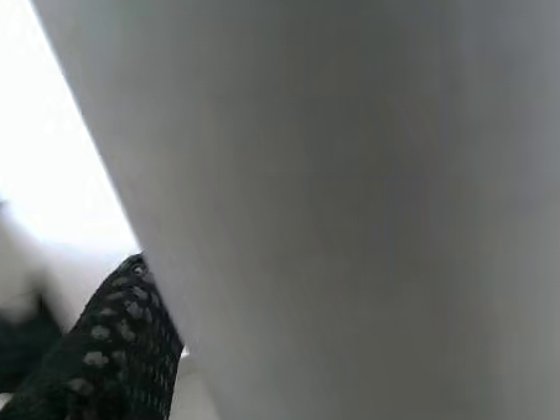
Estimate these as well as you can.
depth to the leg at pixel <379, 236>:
0.048 m
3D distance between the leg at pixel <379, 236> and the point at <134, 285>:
0.038 m
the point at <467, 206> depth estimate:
0.048 m
